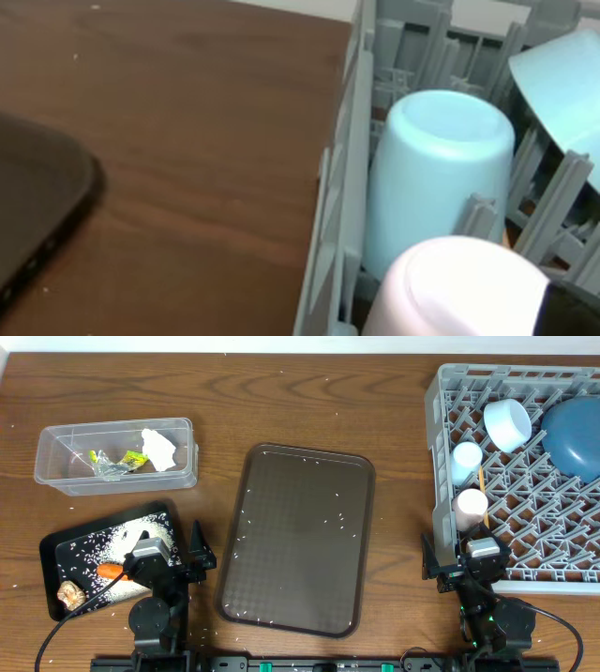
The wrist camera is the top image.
<question>Compute the displacement from the fingertips to the pink cup at (x=462, y=335) in the end-effector frame.
A: 2.5in to the left, 2.3in down, 2.3in forward
B: 2.5in to the right, 2.3in up, 2.3in forward
C: 2.5in to the right, 2.3in down, 2.3in forward
D: 2.5in to the left, 2.3in up, 2.3in forward</question>
<answer>C</answer>
